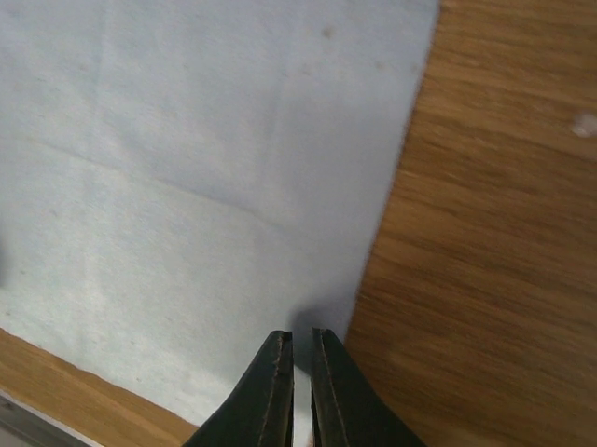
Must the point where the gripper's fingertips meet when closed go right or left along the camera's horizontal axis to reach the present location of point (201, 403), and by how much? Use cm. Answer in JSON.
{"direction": "left", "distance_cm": 3.1}

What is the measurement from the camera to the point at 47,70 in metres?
0.107

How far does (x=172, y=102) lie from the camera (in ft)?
0.315

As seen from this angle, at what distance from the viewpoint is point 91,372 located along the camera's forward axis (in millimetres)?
127

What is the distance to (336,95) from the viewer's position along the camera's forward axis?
0.083 meters

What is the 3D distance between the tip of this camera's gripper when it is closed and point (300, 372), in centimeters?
0.9

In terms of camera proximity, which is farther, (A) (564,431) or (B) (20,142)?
(B) (20,142)

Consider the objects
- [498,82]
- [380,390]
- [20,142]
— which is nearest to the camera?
[498,82]

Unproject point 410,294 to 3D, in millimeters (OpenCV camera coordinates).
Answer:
(26, 17, 87)

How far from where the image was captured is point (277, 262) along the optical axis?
3.77 inches

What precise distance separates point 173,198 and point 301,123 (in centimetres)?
4.2

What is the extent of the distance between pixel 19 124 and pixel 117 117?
3.9 centimetres

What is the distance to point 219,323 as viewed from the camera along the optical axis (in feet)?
0.345

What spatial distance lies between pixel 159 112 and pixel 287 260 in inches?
2.08

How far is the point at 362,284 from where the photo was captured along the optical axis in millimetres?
90

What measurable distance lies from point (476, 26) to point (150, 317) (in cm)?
11.4

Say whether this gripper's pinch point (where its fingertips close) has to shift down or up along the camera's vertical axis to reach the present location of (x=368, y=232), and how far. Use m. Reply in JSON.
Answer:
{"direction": "up", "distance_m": 0.031}

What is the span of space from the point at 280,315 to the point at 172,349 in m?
0.040

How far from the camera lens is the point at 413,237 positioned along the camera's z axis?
84 mm

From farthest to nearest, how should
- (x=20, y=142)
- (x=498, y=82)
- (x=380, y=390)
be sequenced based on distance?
1. (x=20, y=142)
2. (x=380, y=390)
3. (x=498, y=82)

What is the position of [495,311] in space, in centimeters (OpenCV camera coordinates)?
(4.4, 1.9, 8.1)

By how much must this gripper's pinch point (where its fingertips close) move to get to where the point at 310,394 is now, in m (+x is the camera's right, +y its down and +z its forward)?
(0.002, 0.014, 0.005)

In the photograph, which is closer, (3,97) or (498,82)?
(498,82)

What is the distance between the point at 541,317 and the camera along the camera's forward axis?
0.258 ft

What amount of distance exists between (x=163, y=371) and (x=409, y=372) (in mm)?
76

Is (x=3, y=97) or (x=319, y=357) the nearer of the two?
(x=319, y=357)

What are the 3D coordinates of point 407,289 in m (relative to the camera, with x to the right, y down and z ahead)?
(0.025, 0.015, 0.087)
